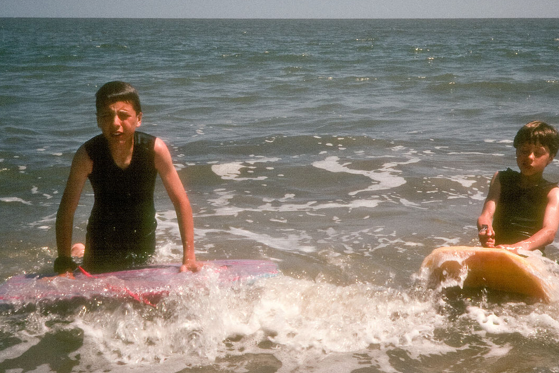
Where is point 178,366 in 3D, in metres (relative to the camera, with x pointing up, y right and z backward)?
(-0.95, -0.53, -3.06)

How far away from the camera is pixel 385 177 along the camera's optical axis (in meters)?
7.38

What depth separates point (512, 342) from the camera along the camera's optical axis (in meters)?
3.17

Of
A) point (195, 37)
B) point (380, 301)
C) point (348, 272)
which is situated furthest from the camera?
point (195, 37)

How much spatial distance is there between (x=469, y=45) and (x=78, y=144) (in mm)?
27746

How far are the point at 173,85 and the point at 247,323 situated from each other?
43.6 feet

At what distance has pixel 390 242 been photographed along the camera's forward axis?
5.22 meters

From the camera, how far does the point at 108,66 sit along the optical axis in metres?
21.4

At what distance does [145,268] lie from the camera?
4038 millimetres

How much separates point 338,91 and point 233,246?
1019 cm

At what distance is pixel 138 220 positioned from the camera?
4.21 metres

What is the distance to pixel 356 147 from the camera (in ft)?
29.3

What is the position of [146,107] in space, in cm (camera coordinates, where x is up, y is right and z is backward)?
(171, -287, -1282)

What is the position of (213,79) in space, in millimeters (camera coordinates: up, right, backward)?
(3117, -1904, -17178)

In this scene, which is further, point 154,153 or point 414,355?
point 154,153

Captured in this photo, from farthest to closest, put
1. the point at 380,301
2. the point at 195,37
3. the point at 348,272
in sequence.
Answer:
1. the point at 195,37
2. the point at 348,272
3. the point at 380,301

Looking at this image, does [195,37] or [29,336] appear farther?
[195,37]

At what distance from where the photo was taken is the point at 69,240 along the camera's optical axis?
12.6ft

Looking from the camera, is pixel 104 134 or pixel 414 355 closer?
pixel 414 355

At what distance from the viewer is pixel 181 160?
325 inches

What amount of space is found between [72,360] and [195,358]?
65cm

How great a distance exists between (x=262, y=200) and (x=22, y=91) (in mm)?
10229

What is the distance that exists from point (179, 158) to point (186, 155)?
0.20 meters
